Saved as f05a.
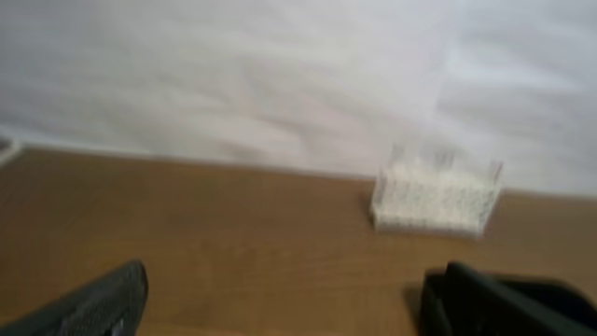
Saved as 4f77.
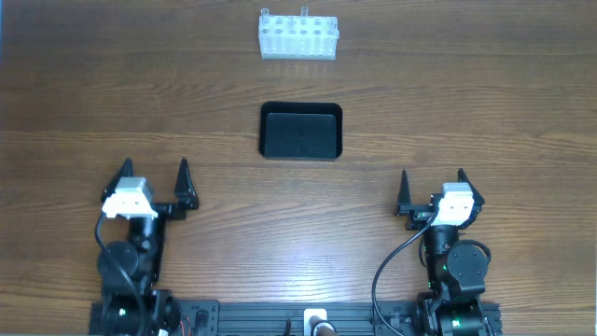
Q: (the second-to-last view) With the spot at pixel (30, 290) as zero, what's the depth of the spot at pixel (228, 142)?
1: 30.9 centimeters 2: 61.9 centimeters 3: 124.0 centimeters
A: 1
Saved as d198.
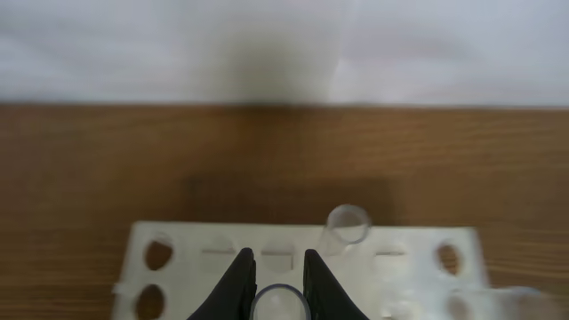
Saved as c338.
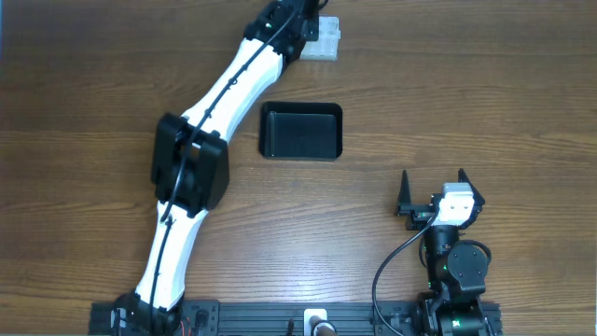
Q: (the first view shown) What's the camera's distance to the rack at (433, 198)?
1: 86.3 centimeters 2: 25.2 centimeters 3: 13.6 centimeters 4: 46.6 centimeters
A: 4
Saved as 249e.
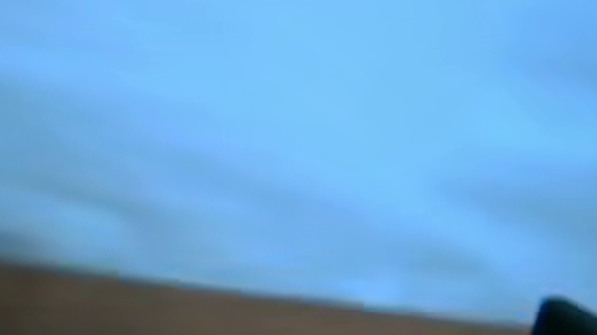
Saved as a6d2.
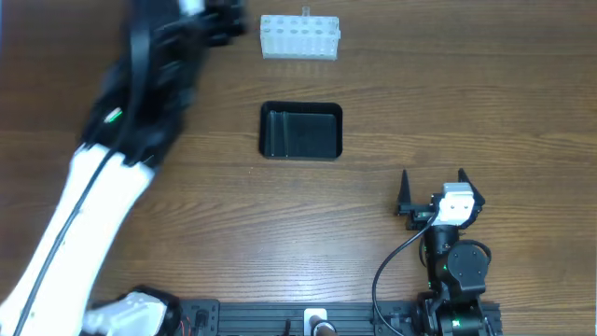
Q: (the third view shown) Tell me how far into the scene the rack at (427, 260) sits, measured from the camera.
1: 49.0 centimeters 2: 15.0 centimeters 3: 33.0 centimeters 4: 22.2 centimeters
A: 2
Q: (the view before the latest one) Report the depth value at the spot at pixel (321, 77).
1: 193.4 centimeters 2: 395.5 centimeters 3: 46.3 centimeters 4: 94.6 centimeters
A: 3
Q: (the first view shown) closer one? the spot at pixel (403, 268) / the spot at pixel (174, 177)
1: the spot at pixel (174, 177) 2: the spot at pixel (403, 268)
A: 2
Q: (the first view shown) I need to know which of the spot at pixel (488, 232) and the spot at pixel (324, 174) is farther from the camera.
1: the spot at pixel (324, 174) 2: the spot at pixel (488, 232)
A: 1
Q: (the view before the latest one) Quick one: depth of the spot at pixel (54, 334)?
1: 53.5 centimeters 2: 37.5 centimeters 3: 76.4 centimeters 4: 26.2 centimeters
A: 1
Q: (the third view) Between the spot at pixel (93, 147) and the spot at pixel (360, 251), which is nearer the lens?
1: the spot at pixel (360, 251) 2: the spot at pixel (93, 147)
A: 1
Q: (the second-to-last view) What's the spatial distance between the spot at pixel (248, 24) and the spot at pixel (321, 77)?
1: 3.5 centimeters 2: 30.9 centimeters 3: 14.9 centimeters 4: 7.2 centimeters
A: 4
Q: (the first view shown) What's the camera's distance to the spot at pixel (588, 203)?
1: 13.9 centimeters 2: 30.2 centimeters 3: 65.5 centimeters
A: 3
